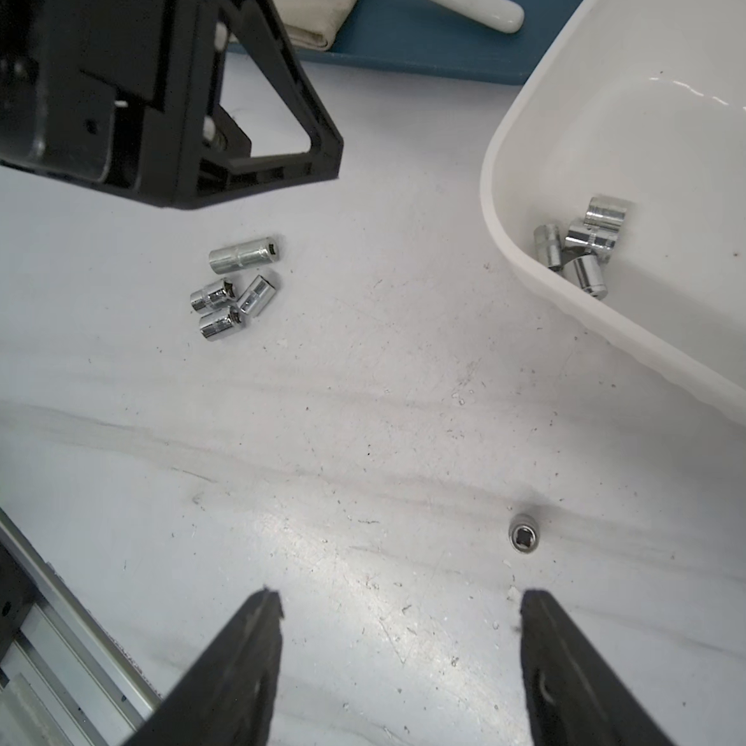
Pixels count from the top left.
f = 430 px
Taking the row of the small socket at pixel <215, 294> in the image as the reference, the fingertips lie below it.
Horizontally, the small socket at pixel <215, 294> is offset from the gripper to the left.
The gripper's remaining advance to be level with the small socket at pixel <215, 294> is 23.2 centimetres.
